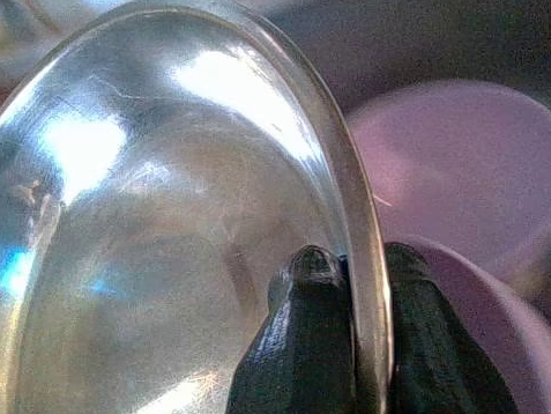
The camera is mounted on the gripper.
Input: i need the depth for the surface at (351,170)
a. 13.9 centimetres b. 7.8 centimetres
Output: b
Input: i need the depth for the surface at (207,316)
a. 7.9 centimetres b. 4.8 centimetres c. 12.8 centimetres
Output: c
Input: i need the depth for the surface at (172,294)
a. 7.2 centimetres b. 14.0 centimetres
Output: b
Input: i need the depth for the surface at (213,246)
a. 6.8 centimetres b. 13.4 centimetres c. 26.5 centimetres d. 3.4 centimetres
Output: b
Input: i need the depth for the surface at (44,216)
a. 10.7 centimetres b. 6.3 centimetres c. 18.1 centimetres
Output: c
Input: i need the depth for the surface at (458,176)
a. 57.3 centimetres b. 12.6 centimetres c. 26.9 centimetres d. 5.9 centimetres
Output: c
